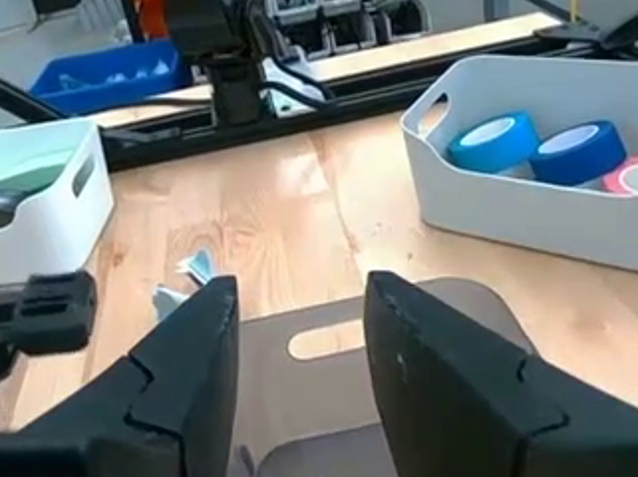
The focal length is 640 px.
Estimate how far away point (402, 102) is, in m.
0.639
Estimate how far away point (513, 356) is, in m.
0.073
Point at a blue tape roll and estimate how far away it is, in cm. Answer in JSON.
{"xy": [581, 154], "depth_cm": 44.3}
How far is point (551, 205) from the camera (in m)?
0.395
